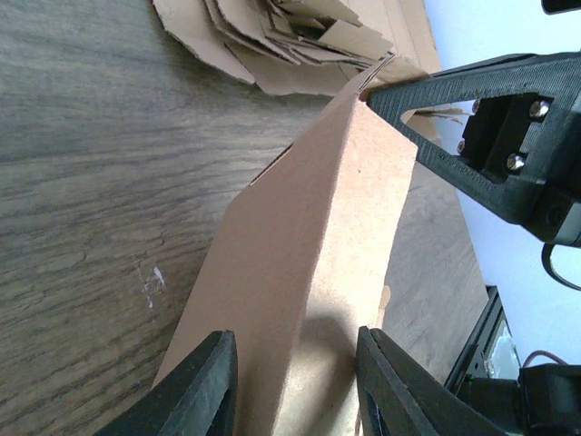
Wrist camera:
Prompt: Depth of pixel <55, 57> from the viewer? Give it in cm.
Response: 19.7 cm

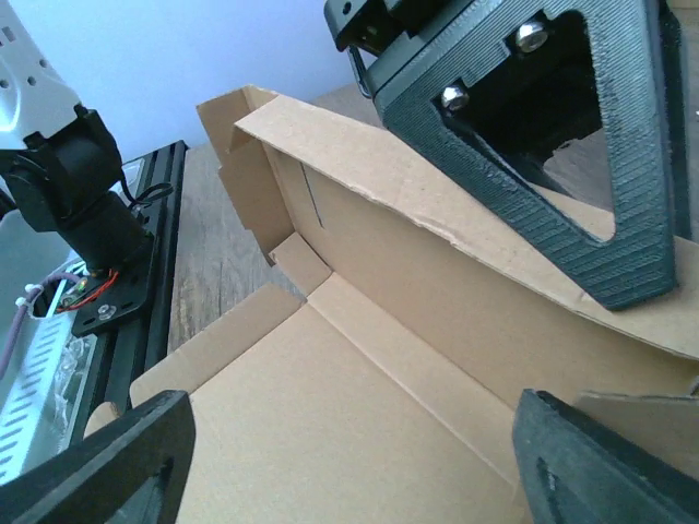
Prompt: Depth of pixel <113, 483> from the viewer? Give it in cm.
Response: 6.6 cm

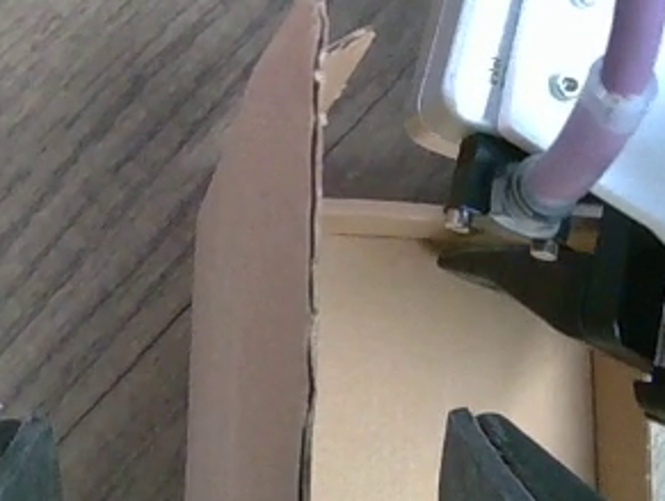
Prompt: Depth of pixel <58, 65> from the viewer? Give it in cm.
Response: 27.8 cm

